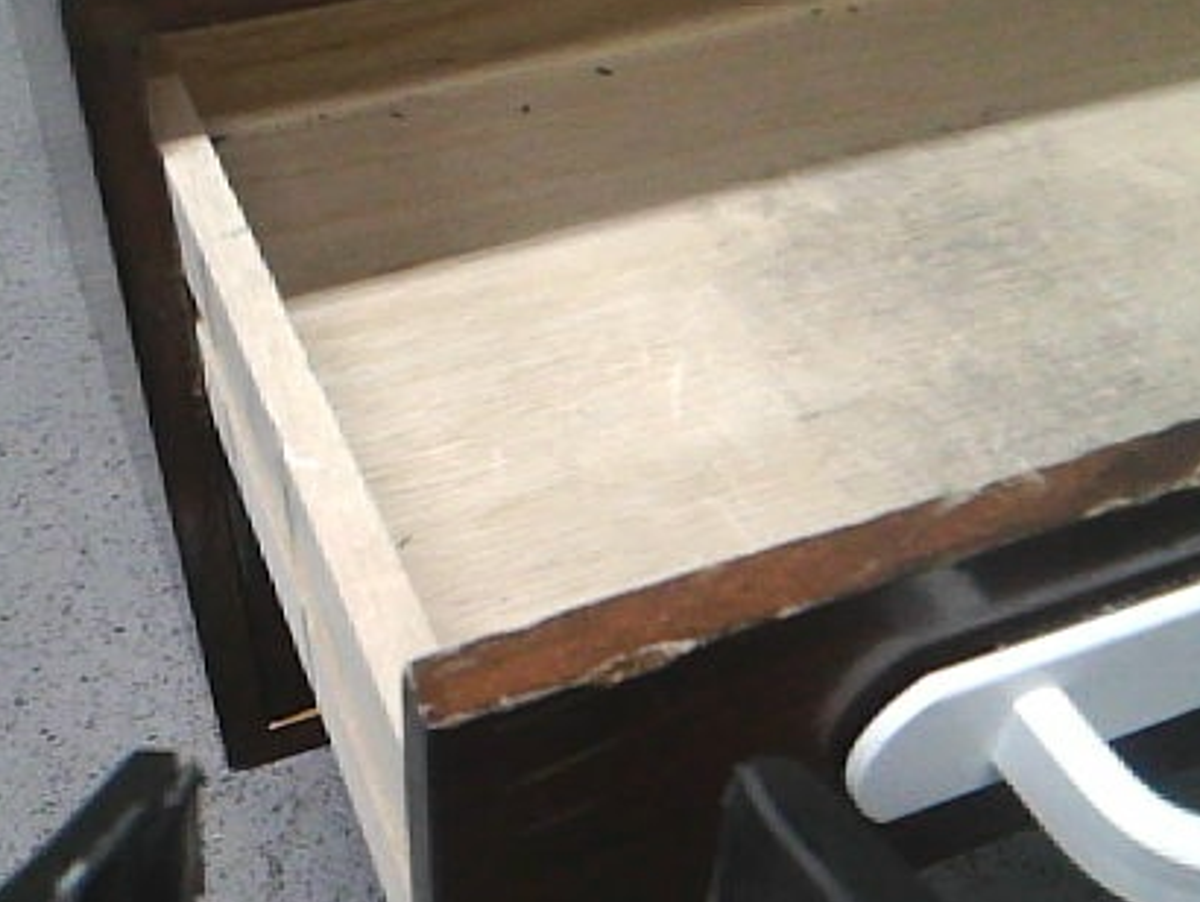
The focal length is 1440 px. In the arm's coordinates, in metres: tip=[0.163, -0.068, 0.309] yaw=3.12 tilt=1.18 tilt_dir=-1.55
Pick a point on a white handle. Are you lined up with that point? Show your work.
White handle: pixel (1178, 862)
Spot straight below the gripper: below the picture
Offset right in the picture ~ 0.080 m
Offset up in the picture ~ 0.028 m
Picture right, in the arm's axes = (cos(yaw), sin(yaw)) = (cos(3.12), sin(3.12)) = (-1.000, 0.022)
Picture up, in the arm's axes = (-sin(yaw), cos(yaw)) = (-0.022, -1.000)
Move = offset right * picture right + offset up * picture up = 0.080 * (-1.000, 0.022) + 0.028 * (-0.022, -1.000) = (-0.081, -0.026) m
Goal = tip + move = (0.163, -0.068) + (-0.081, -0.026) = (0.082, -0.094) m
Length of the move = sqrt((-0.081)**2 + (-0.026)**2) = 0.085 m
Lined up (within 0.02 m)? 0.085 >= 0.02, so no
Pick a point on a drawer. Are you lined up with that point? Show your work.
Drawer: pixel (677, 297)
Spot straight below the gripper: below the picture
Offset right in the picture ~ 0.043 m
Offset up in the picture ~ 0.194 m
Picture right, in the arm's axes = (cos(yaw), sin(yaw)) = (cos(3.12), sin(3.12)) = (-1.000, 0.022)
Picture up, in the arm's axes = (-sin(yaw), cos(yaw)) = (-0.022, -1.000)
Move = offset right * picture right + offset up * picture up = 0.043 * (-1.000, 0.022) + 0.194 * (-0.022, -1.000) = (-0.047, -0.193) m
Goal = tip + move = (0.163, -0.068) + (-0.047, -0.193) = (0.116, -0.261) m
Length of the move = sqrt((-0.047)**2 + (-0.193)**2) = 0.199 m
Lined up (within 0.02 m)? 0.199 >= 0.02, so no
